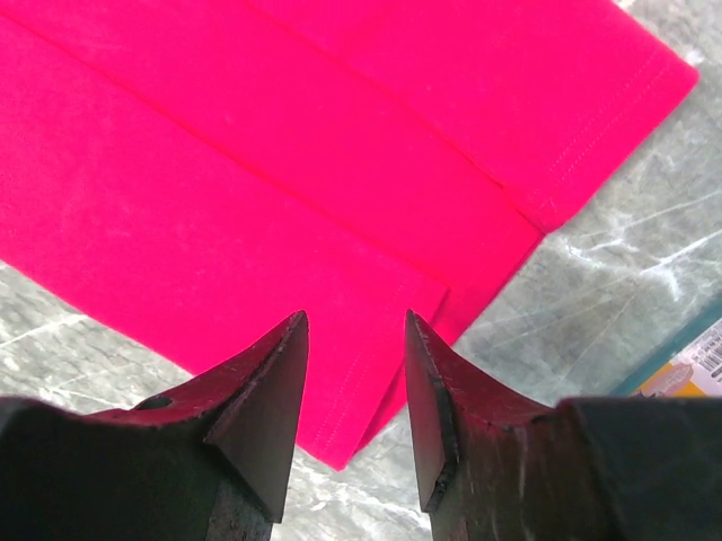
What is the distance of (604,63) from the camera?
17.5 cm

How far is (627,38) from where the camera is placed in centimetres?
17.2

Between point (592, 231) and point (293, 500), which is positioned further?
point (293, 500)

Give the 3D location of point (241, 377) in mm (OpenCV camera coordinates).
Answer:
(-26, 22, 90)

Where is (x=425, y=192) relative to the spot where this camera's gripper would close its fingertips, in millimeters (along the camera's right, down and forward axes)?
(32, -54, 59)

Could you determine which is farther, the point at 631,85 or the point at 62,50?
the point at 62,50

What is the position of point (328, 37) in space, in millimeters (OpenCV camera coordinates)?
(-18, -100, 191)

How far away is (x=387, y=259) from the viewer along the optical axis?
0.22m

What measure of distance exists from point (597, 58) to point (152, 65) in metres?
0.19

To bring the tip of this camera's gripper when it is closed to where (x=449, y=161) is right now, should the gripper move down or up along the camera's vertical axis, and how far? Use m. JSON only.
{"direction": "up", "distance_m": 0.067}

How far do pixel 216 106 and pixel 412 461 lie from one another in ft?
0.70

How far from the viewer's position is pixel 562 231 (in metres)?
0.21

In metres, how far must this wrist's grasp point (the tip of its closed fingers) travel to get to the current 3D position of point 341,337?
0.08

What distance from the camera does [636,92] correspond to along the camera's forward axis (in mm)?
177

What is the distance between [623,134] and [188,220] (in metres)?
0.20

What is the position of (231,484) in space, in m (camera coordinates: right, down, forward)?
(-0.022, 0.035, 0.071)

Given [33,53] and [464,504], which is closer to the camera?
[464,504]

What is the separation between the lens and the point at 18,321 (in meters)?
0.25

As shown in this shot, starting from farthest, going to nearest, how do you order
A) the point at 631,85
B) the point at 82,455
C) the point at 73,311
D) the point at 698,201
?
1. the point at 73,311
2. the point at 698,201
3. the point at 631,85
4. the point at 82,455

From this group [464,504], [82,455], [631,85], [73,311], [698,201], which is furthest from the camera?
[73,311]

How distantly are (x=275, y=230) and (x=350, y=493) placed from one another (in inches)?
6.34

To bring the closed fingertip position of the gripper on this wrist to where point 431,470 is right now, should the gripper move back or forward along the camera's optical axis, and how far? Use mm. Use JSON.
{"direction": "back", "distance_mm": 67}

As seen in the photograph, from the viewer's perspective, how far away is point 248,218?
21.8cm

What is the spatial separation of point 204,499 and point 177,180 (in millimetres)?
185

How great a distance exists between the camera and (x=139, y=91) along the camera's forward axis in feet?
0.68

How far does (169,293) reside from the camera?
231 millimetres

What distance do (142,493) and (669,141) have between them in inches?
9.25
